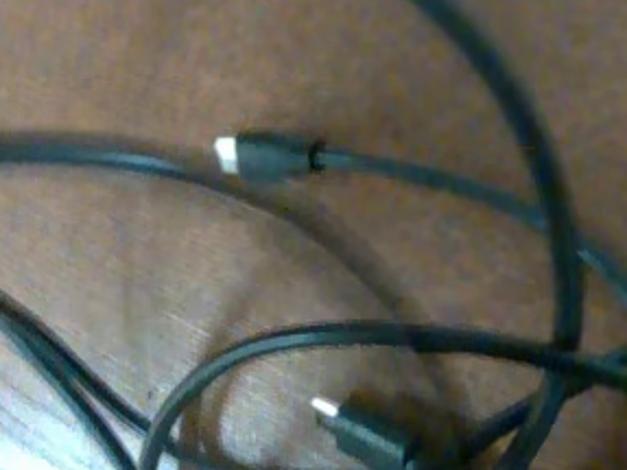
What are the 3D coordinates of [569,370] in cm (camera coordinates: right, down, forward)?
(4.3, 2.3, 11.6)

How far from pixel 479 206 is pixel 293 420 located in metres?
0.06

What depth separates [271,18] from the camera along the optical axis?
0.18 metres

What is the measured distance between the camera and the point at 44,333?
0.617 feet

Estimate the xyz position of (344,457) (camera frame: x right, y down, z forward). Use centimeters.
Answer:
(0.6, 4.3, 13.6)

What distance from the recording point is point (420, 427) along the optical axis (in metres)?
0.13

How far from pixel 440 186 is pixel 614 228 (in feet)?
0.12

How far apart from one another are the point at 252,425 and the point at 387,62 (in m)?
0.08

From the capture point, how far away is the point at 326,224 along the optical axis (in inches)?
6.00

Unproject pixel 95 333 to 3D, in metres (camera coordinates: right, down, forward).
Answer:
(-0.053, 0.024, 0.179)

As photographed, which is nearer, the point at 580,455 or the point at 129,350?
the point at 580,455

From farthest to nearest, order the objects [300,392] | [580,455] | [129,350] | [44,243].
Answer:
[44,243] → [129,350] → [300,392] → [580,455]

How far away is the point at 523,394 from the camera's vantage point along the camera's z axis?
121 mm

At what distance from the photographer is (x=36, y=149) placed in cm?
20.9

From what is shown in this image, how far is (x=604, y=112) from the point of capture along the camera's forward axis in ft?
0.42

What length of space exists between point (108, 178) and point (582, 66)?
0.12 meters

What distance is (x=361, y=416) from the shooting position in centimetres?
13.4

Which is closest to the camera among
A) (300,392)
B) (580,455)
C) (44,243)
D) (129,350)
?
(580,455)

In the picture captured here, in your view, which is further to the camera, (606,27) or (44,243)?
(44,243)

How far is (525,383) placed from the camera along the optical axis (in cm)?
12.2

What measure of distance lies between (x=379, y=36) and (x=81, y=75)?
0.305ft

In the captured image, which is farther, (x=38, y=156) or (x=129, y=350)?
(x=38, y=156)

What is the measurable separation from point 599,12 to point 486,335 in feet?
0.22
